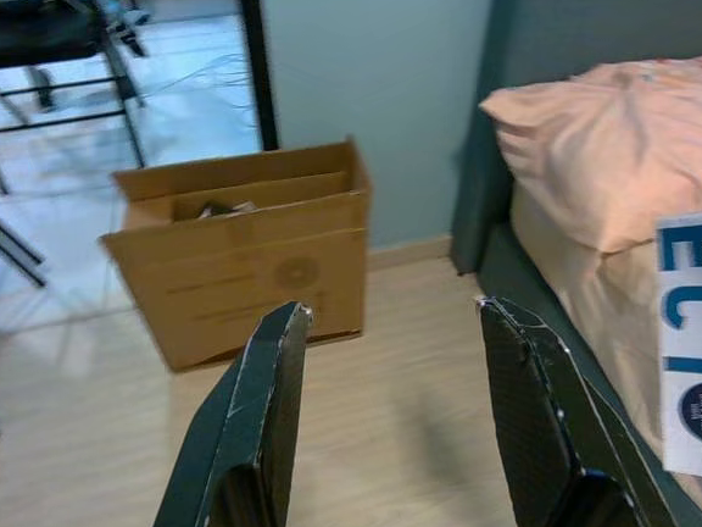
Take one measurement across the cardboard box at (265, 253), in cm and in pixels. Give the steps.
Physical size ≈ 40.2 cm
Opposite edges: (123, 274), (366, 239)
Size in the image = √((366 − 123)² + (274 − 239)²) = 246 px
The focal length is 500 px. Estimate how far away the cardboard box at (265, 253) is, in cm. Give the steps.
Distance from the camera = focal length × physical size ÷ size in the image = 500 × 40.2 ÷ 246 = 81.7 cm
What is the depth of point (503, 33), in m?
0.834
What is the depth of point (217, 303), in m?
0.896
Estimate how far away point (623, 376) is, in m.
0.741
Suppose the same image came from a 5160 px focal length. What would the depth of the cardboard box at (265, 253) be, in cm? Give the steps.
Distance from the camera = focal length × physical size ÷ size in the image = 5160 × 40.2 ÷ 246 = 843.2 cm
